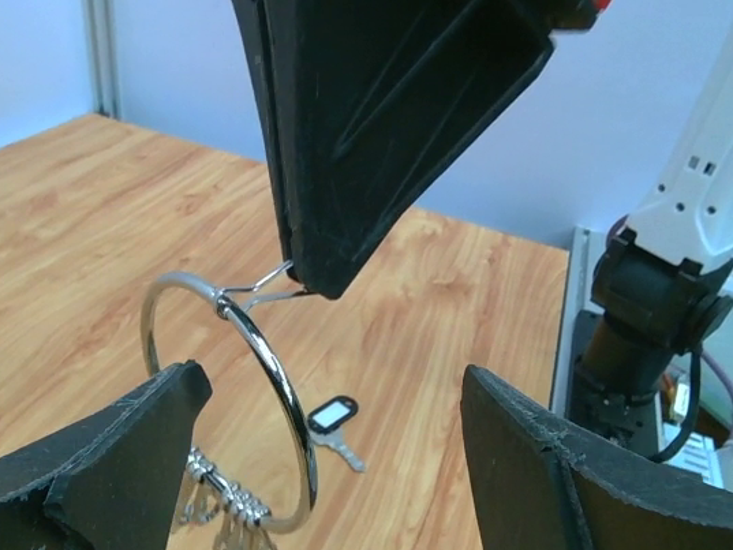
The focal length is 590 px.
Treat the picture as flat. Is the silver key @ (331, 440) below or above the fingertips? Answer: Below.
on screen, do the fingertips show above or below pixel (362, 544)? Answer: Above.
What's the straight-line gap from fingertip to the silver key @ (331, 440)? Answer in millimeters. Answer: ~293 mm.
